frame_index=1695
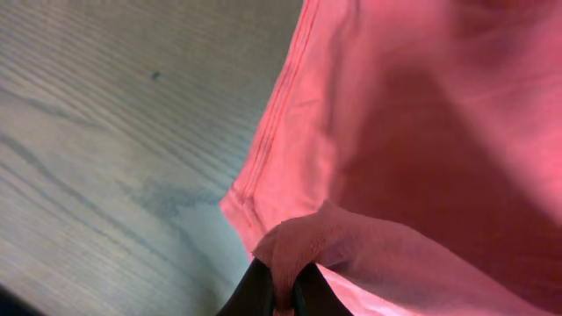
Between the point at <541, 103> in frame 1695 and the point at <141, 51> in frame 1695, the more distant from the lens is the point at <141, 51> in frame 1695.
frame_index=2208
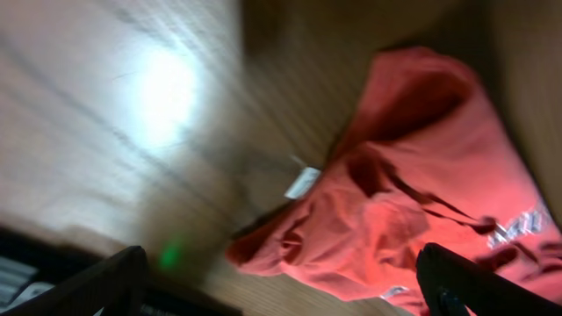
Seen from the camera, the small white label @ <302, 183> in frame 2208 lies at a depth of 212 millimeters.
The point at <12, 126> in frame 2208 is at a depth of 164 millimeters.
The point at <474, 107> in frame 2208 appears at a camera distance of 163 millimeters.
